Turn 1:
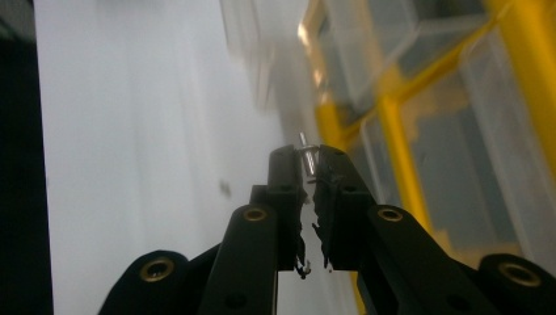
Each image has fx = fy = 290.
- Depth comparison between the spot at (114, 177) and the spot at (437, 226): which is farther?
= spot at (114, 177)
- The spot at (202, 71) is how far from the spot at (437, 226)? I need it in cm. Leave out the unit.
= 26.2
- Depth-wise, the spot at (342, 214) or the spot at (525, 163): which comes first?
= spot at (342, 214)
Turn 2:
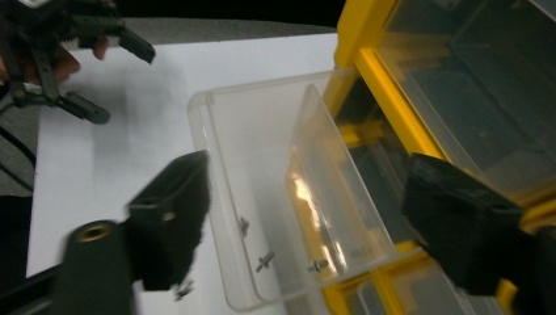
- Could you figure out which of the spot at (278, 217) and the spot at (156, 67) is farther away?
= spot at (156, 67)
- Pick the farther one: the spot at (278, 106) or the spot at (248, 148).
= spot at (248, 148)
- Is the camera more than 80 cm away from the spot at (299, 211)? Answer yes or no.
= no
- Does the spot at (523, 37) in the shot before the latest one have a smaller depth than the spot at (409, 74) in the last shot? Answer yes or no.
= yes
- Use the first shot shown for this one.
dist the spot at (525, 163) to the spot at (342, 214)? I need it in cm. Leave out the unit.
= 10.0
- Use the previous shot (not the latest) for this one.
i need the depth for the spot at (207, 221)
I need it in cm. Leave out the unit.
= 27.7
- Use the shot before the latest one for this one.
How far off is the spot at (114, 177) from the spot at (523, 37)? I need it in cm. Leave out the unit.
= 30.5
